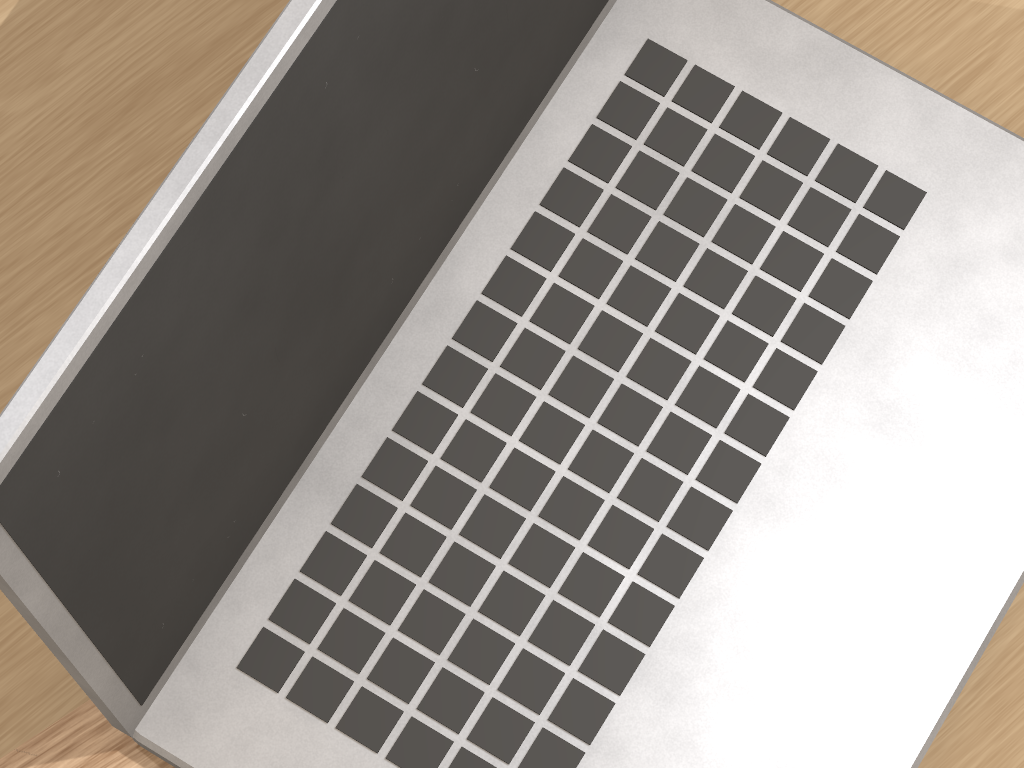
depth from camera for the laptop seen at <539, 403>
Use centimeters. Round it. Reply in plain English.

Depth: 100 cm.

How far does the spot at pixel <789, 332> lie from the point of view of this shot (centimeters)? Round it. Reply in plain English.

101 cm or so.

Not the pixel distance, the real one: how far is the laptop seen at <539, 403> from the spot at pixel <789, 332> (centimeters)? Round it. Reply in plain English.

9 cm

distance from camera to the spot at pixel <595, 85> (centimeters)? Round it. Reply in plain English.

104 cm or so.

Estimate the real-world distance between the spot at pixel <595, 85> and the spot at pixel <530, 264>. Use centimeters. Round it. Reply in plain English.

Close to 7 cm.

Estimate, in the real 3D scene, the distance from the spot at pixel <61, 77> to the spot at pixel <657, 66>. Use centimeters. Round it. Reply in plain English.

It's about 21 cm.

